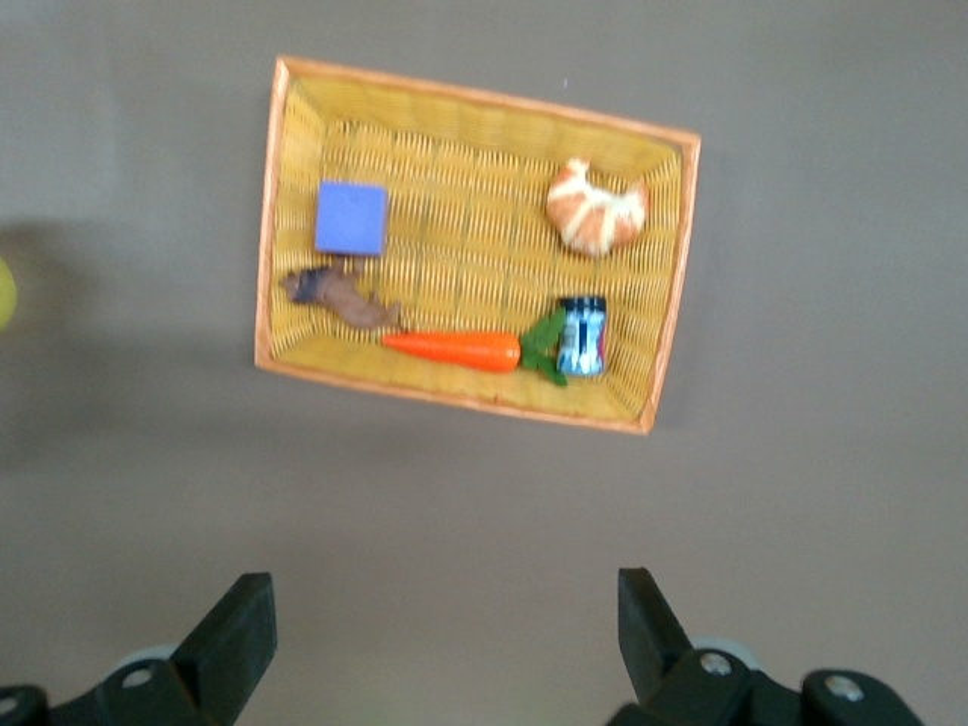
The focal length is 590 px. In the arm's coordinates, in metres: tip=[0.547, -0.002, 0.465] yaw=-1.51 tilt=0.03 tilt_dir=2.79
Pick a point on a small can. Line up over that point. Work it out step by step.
Small can: pixel (583, 336)
Going straight down, the gripper lands at: (477, 362)
Gap right in the image: about 0.104 m
Gap up in the image: about 0.026 m
Image right, in the arm's axes = (cos(yaw), sin(yaw)) = (cos(-1.51), sin(-1.51)) = (0.061, -0.998)
Image up, in the arm's axes = (-sin(yaw), cos(yaw)) = (0.998, 0.061)
Move = gap right * image right + gap up * image up = 0.104 * (0.061, -0.998) + 0.026 * (0.998, 0.061) = (0.032, -0.102) m
New position = tip + move = (0.547, -0.002) + (0.032, -0.102) = (0.579, -0.104) m
Length of the move = sqrt(0.032^2 + (-0.102)^2) = 0.107 m
Lined up before the move (within 0.02 m)? 0.107 >= 0.02, so no
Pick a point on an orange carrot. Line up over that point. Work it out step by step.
Orange carrot: pixel (486, 351)
Going straight down, the gripper lands at: (477, 362)
Gap right in the image: about 0.009 m
Gap up in the image: about 0.010 m
Image right, in the arm's axes = (cos(yaw), sin(yaw)) = (cos(-1.51), sin(-1.51)) = (0.061, -0.998)
Image up, in the arm's axes = (-sin(yaw), cos(yaw)) = (0.998, 0.061)
Move = gap right * image right + gap up * image up = 0.009 * (0.061, -0.998) + 0.010 * (0.998, 0.061) = (0.011, -0.008) m
New position = tip + move = (0.547, -0.002) + (0.011, -0.008) = (0.558, -0.010) m
Length of the move = sqrt(0.011^2 + (-0.008)^2) = 0.014 m
Lined up before the move (within 0.02 m)? 0.014 < 0.02, so yes
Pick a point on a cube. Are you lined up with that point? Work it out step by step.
Cube: pixel (351, 210)
Going straight down, the gripper lands at: (477, 362)
Gap right in the image: about -0.113 m
Gap up in the image: about 0.146 m
Image right, in the arm's axes = (cos(yaw), sin(yaw)) = (cos(-1.51), sin(-1.51)) = (0.061, -0.998)
Image up, in the arm's axes = (-sin(yaw), cos(yaw)) = (0.998, 0.061)
Move = gap right * image right + gap up * image up = -0.113 * (0.061, -0.998) + 0.146 * (0.998, 0.061) = (0.139, 0.122) m
New position = tip + move = (0.547, -0.002) + (0.139, 0.122) = (0.686, 0.120) m
Length of the move = sqrt(0.139^2 + 0.122^2) = 0.185 m
Lined up (within 0.02 m)? 0.185 >= 0.02, so no
